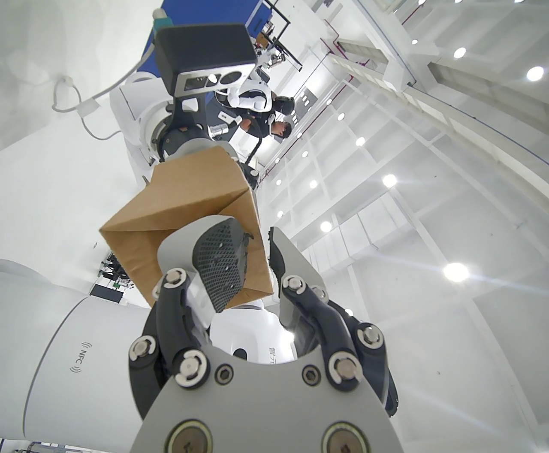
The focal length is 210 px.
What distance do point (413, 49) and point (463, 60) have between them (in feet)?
4.456

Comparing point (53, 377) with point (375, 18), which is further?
point (375, 18)

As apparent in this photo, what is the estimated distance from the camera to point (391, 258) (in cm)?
426.1

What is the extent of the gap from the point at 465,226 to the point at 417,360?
2.414m

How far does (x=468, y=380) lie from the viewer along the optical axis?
248.8 cm

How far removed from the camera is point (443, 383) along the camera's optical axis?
2.709 m

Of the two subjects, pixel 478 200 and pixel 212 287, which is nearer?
pixel 212 287

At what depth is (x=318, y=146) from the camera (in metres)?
7.363

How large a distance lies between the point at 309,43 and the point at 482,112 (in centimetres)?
567.8

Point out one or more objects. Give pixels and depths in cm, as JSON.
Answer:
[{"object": "half-open carton", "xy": [184, 193], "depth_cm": 12.8}]

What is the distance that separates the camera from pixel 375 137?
18.340 feet

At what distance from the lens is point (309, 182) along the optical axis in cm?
714.7

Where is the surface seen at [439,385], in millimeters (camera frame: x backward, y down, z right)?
(-2743, 2229, 2509)

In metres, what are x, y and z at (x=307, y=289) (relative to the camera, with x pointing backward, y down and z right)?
(-0.090, 0.025, 0.018)

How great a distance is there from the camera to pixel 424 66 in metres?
4.627

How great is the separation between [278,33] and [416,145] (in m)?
3.836

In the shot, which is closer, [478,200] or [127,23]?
[127,23]

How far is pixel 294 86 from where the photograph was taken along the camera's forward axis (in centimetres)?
729.6
